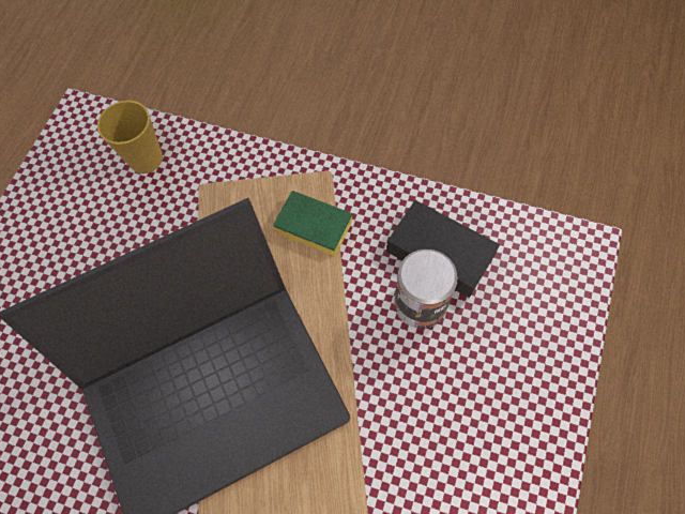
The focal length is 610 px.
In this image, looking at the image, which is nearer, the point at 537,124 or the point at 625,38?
the point at 537,124

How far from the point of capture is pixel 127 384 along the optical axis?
0.811m

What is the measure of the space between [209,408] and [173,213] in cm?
31.1

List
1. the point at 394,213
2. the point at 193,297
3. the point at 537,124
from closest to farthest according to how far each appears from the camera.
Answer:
the point at 193,297, the point at 394,213, the point at 537,124

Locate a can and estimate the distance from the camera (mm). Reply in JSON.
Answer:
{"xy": [424, 288], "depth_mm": 750}

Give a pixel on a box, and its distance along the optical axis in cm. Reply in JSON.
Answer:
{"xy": [445, 240], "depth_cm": 85.3}

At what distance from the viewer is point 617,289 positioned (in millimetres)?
1763

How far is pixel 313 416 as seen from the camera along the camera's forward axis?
787 mm

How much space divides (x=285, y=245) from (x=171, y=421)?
0.958 feet

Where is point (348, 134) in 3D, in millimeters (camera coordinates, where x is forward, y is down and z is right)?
(2012, -408, 18)

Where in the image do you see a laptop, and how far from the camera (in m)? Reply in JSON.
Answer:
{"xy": [186, 361], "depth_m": 0.821}

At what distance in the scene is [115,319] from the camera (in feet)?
2.451

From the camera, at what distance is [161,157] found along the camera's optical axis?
3.156ft

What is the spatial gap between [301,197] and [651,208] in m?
1.391

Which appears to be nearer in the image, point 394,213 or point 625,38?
point 394,213

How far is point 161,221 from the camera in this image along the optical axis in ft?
3.036

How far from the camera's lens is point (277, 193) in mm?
937

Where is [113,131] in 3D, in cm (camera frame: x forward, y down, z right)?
(91.8, -19.2, -35.0)

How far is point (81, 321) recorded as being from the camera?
72.4cm

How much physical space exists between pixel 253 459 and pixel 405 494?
0.642 ft

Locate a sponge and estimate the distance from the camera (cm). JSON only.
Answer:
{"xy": [313, 223], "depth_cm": 88.5}
